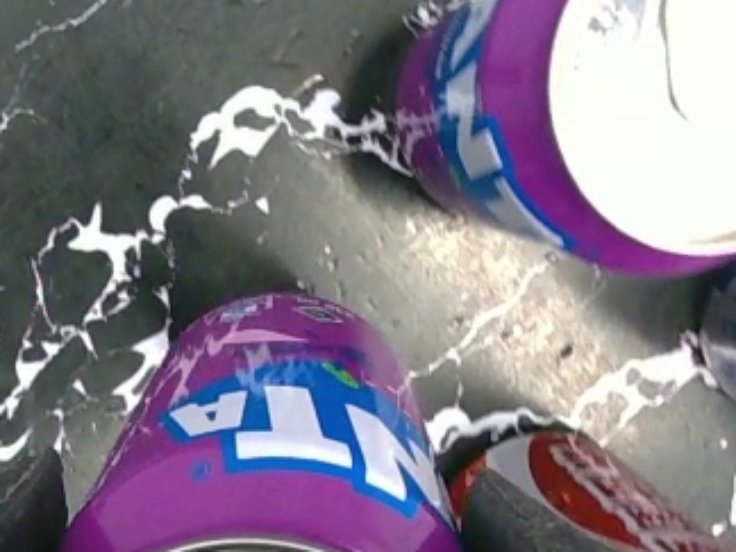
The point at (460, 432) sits 0.27 m from the camera.
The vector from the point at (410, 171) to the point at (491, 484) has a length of 0.13 m.
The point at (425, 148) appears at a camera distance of 0.22 m.
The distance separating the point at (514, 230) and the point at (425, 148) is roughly 0.04 m.
